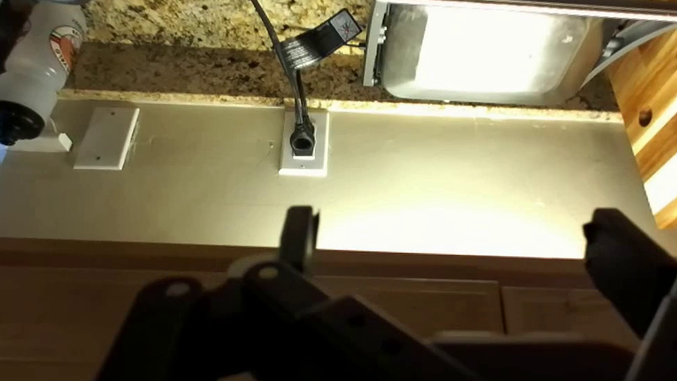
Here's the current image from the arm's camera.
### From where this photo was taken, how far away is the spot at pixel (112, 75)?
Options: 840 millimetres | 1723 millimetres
840 millimetres

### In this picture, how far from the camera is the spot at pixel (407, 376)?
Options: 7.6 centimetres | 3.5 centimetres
7.6 centimetres

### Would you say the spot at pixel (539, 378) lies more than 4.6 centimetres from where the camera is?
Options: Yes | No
Yes

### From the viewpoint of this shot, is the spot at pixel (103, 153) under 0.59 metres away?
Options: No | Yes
No

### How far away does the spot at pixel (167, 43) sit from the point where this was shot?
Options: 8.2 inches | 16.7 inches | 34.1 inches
34.1 inches

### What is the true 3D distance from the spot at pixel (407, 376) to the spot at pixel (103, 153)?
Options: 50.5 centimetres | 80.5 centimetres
80.5 centimetres

